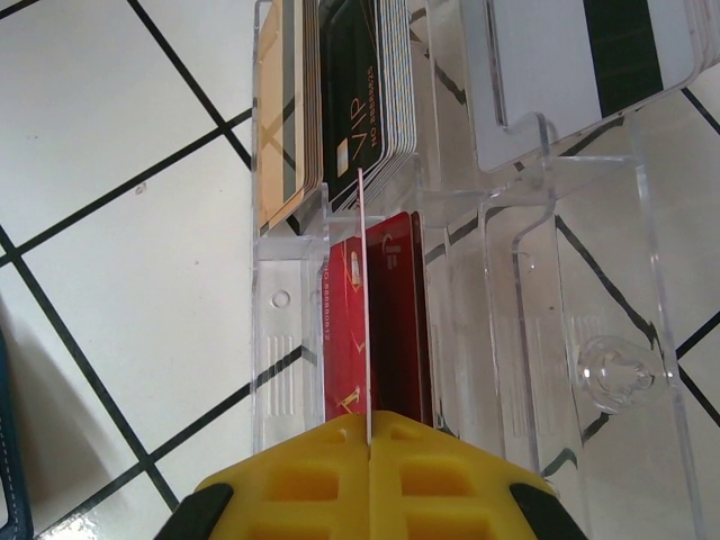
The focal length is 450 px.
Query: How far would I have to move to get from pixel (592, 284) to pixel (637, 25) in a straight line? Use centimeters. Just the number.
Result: 12.6
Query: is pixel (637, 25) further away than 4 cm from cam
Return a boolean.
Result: True
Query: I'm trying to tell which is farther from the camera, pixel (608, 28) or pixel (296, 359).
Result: pixel (296, 359)
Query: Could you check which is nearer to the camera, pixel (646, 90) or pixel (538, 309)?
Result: pixel (646, 90)
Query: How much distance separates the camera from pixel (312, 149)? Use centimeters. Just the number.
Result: 13.4
